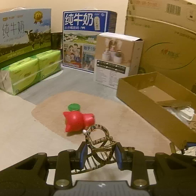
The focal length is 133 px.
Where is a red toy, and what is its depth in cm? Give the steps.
Pixel: (77, 121)
Edges: (65, 121), (94, 119)
Apparent size = √((94 - 65)² + (121 - 119)²) = 29 px
Actual size ≈ 6.4 cm
Depth = focal length · actual size / apparent size = 133 · 6.4 / 29 = 29.4 cm
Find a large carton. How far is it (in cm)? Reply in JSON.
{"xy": [176, 50], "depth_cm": 40.4}
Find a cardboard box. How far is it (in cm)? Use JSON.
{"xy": [141, 96], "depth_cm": 33.3}
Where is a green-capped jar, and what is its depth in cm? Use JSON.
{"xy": [73, 107], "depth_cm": 31.4}
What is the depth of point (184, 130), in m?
0.248
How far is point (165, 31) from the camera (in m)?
0.383
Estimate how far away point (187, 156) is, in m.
0.151
